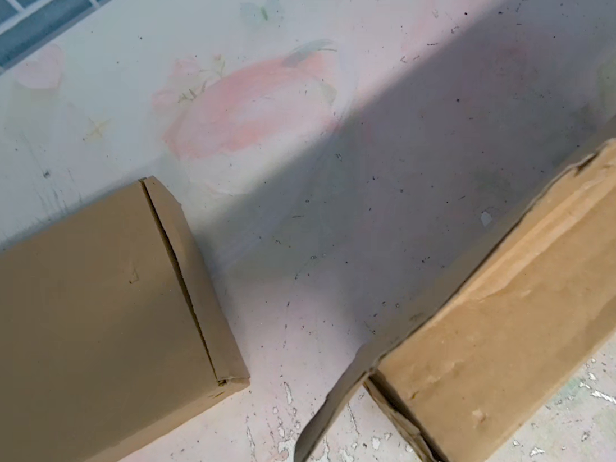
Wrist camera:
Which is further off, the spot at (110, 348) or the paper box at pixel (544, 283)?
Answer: the spot at (110, 348)
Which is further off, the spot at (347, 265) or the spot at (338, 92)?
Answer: the spot at (338, 92)
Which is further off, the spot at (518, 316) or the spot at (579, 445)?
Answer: the spot at (579, 445)
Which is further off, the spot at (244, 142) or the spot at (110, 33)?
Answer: the spot at (110, 33)
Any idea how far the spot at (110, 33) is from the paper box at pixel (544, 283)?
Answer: about 46.1 centimetres
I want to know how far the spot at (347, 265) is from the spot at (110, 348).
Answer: about 18.5 centimetres
